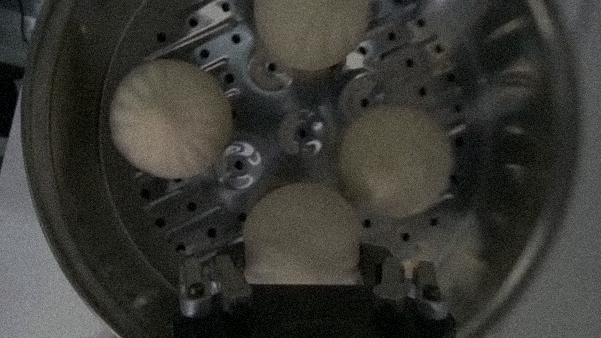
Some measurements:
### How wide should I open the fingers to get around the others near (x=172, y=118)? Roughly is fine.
about 7 cm

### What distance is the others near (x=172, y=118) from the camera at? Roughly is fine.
about 21 cm

